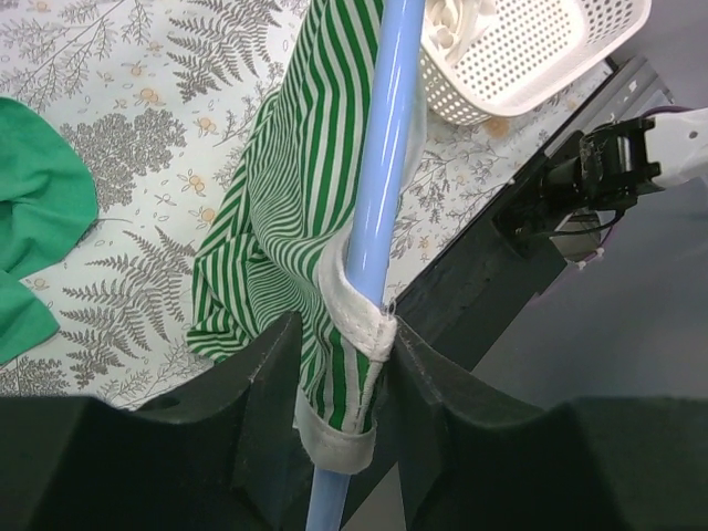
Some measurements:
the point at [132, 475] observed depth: 4 cm
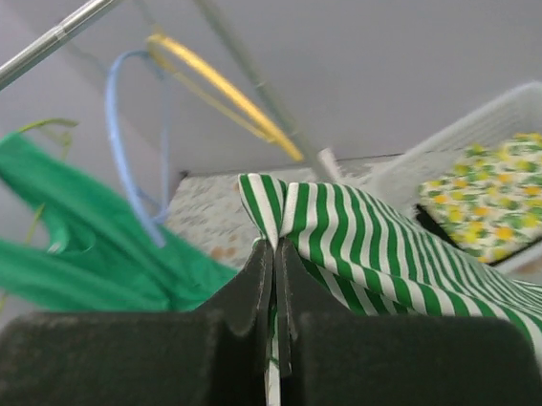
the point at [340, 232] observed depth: 16 cm
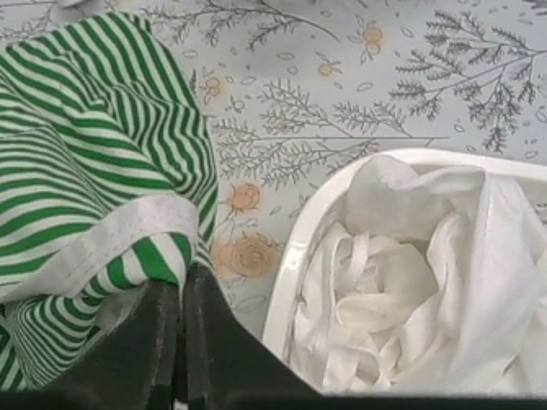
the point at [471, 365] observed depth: 35 cm
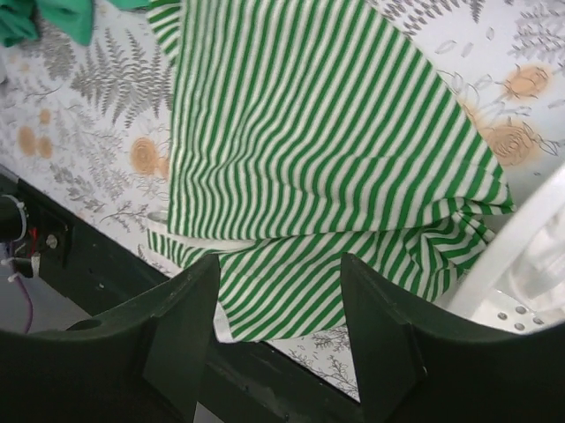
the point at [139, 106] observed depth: 36 cm
